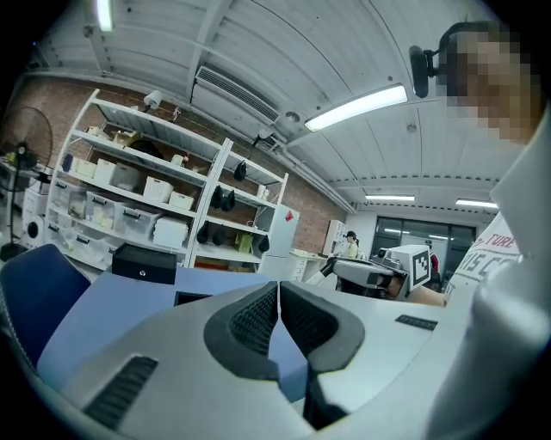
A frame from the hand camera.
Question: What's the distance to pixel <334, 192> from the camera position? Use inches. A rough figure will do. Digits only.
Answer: 129

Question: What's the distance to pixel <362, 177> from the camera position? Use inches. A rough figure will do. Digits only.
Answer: 110

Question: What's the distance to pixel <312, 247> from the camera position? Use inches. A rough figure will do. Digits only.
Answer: 141

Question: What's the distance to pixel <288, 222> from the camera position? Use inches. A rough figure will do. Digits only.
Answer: 83

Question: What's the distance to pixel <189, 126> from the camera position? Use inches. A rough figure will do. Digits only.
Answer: 62

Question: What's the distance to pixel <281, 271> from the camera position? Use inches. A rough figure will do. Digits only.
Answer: 85

